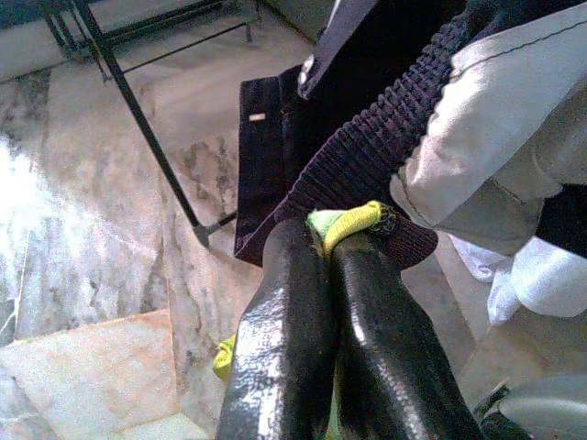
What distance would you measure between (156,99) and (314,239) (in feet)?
3.72

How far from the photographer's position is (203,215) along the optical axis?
88.8 centimetres

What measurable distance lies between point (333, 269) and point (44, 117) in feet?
3.98

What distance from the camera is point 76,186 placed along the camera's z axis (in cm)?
91.2

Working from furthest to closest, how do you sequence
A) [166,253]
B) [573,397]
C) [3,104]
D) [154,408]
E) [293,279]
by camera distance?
1. [3,104]
2. [166,253]
3. [154,408]
4. [573,397]
5. [293,279]

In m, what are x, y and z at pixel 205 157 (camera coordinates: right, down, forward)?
(-0.241, -0.157, 0.977)

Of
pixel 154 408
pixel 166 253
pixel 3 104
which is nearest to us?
pixel 154 408

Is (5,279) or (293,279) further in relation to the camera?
(5,279)

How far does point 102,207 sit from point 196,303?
0.35 metres

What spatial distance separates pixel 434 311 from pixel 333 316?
79.4cm

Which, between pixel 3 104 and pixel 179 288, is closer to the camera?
pixel 179 288

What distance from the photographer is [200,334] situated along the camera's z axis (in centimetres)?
74.2

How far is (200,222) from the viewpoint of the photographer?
34.60 inches

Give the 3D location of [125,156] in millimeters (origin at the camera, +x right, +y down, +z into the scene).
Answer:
(-448, -158, 966)

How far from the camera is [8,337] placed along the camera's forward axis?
0.73 metres

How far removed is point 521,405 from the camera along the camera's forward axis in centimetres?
39.7

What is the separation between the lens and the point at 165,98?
1.08 m

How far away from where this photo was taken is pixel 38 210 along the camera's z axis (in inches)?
34.47

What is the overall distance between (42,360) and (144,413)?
0.754 ft

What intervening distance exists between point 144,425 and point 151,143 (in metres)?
0.50

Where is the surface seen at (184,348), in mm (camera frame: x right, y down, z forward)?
(-221, 258, 726)

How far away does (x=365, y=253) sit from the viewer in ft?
0.24

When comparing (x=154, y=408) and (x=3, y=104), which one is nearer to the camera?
(x=154, y=408)
